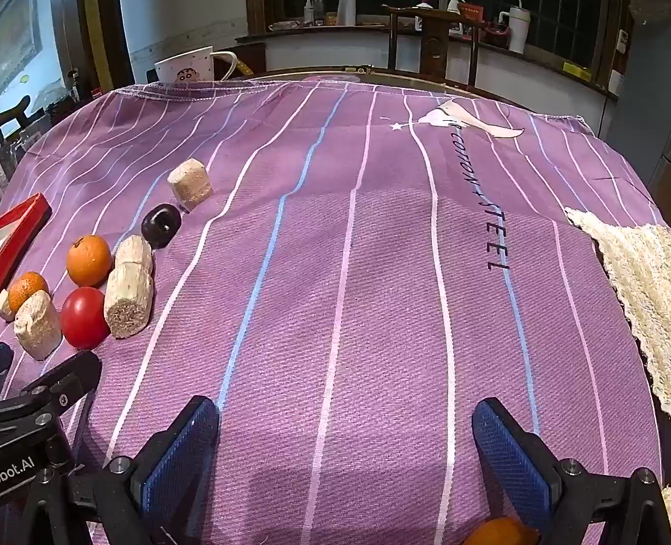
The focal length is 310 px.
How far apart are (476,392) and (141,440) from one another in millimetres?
139

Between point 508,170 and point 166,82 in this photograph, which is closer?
point 508,170

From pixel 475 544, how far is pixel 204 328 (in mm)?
137

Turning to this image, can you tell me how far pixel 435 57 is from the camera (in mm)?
1041

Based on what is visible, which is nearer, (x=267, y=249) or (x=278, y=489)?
(x=278, y=489)

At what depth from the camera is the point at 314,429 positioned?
10.2cm

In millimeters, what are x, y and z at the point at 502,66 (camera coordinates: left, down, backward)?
(-737, -972, -1032)

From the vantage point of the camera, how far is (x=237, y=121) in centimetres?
30.2

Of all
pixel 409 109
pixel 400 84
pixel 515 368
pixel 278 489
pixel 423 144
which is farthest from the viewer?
pixel 400 84

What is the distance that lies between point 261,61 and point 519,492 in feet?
5.736

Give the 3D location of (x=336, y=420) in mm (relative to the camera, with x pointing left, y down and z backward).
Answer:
(0, 54, -104)

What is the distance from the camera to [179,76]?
0.373m

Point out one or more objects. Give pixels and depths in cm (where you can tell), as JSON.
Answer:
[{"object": "cream knitted cloth", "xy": [663, 294]}, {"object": "tomato", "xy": [82, 317], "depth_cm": 11.4}]

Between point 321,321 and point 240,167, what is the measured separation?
0.148 meters

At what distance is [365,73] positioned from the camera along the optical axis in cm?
65.3

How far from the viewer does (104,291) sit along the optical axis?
154 millimetres

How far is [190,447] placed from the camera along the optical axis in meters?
0.077

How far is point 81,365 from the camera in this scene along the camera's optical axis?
0.105 metres
